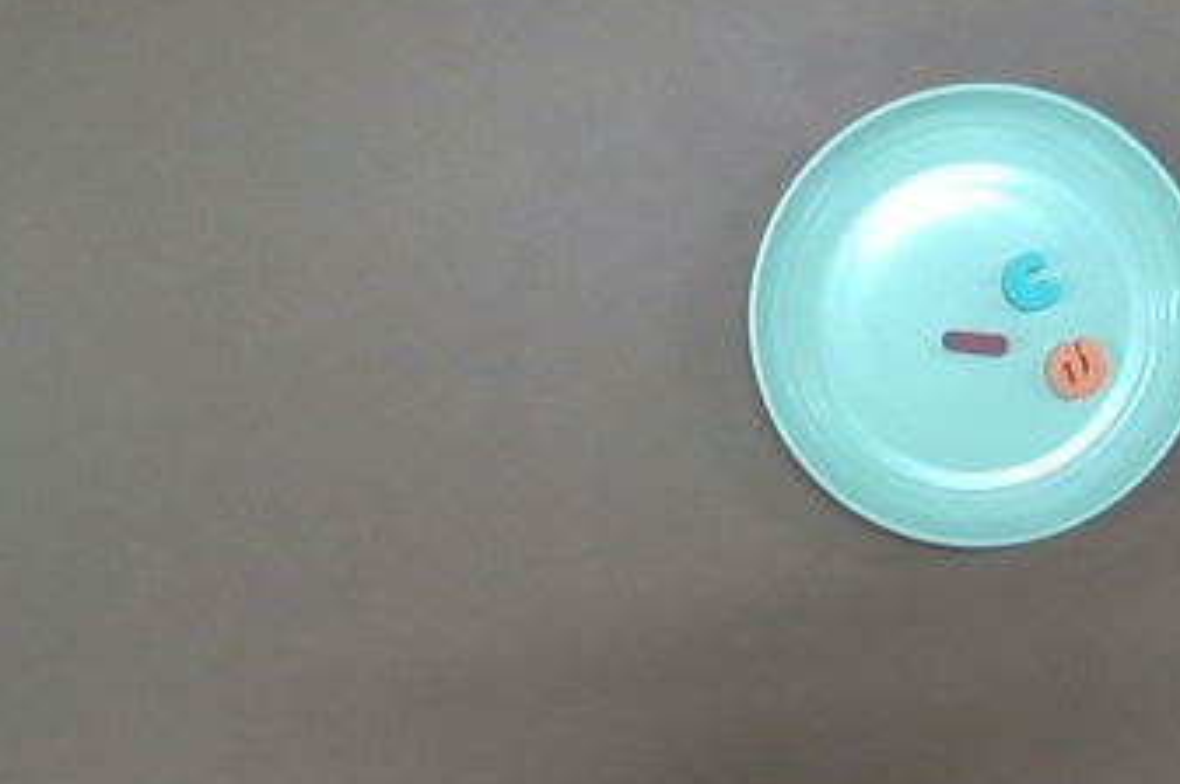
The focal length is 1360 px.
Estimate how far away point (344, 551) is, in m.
0.615
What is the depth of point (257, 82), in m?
0.599
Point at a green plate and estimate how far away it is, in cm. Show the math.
Location: (940, 435)
Edge pixels: (982, 85), (982, 544)
Apparent size = 544 - 85 = 459 px
Actual size ≈ 19.6 cm
Distance from the camera = focal length * actual size / apparent size = 1360 * 19.6 / 459 = 58.1 cm
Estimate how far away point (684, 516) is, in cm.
61.0
